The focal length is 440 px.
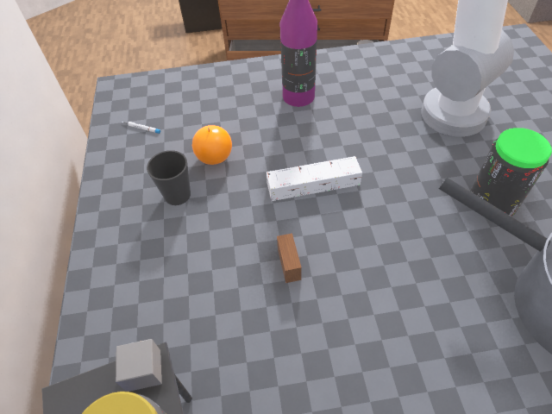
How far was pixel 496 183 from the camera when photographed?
2.433 ft

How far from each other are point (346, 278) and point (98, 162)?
573mm

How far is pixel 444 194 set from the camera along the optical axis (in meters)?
0.847

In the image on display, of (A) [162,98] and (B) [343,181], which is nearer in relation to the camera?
(B) [343,181]

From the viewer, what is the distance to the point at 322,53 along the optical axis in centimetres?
114.1

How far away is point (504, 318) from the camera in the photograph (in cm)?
69.4

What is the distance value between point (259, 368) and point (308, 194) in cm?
34.4

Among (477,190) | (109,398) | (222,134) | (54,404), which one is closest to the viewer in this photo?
(109,398)

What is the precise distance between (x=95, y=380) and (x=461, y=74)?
2.589 feet

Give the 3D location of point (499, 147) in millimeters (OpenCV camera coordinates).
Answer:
(361, -95, 711)

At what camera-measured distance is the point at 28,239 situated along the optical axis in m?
0.868

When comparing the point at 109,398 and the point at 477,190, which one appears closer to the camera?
the point at 109,398

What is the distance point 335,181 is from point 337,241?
123mm

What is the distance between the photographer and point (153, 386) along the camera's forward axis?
47.8cm

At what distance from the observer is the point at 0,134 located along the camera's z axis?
2.692 ft

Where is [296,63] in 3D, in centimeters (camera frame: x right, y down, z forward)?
(4.3, -30.2, 92.7)

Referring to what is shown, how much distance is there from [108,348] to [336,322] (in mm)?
362

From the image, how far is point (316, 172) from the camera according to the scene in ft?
2.771

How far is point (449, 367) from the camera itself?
2.139ft

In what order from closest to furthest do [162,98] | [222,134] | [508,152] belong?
1. [508,152]
2. [222,134]
3. [162,98]

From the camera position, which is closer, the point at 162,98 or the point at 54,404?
the point at 54,404

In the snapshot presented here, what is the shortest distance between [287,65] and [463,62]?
34.8 cm

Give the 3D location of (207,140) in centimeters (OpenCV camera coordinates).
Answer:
(-13.4, -13.1, 86.4)
